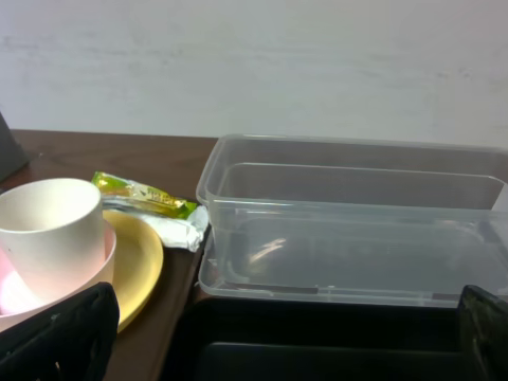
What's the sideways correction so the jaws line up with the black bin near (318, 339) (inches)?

right: 1.1 in

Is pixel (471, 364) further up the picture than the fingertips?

no

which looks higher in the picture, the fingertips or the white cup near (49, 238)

the white cup near (49, 238)

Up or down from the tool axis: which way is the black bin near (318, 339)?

down

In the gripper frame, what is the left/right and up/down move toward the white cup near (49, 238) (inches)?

left: 6.4 in and down: 2.3 in

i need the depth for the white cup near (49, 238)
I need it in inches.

approximately 9.2 in

